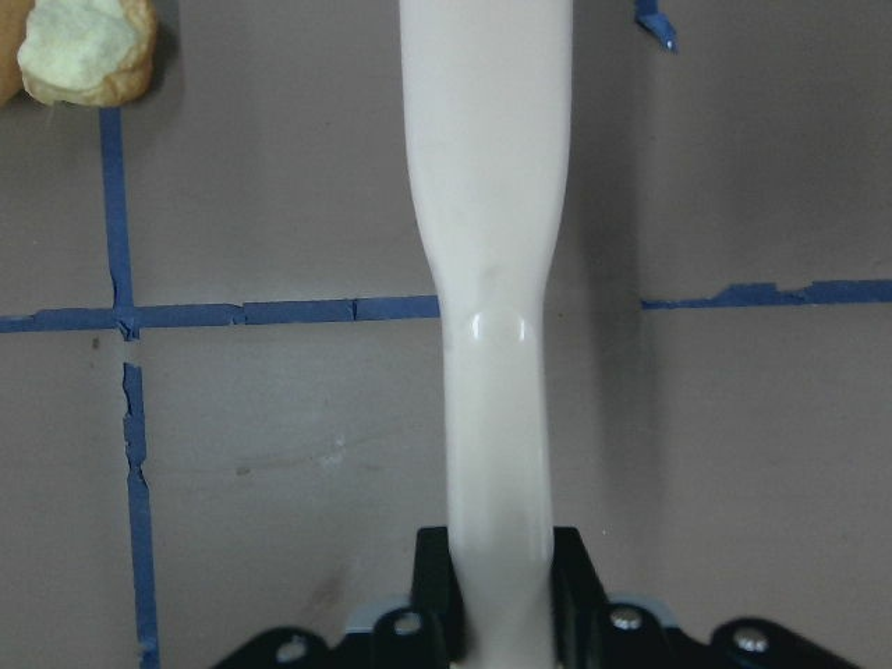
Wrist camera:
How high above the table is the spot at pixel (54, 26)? 32 millimeters
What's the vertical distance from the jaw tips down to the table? 131 millimeters
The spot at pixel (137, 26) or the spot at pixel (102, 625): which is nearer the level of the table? the spot at pixel (102, 625)
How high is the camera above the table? 287 millimeters
